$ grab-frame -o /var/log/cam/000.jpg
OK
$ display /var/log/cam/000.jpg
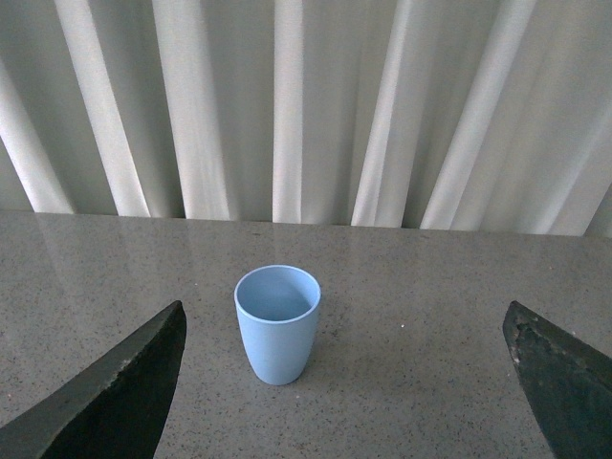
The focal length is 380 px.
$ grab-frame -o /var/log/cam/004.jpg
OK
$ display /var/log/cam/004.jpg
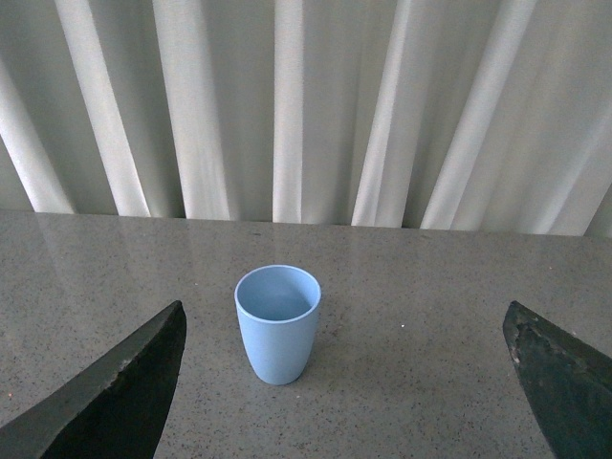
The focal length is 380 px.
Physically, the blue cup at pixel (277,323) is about 0.116 meters in length.
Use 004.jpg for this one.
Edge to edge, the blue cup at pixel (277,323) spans 0.070 meters.
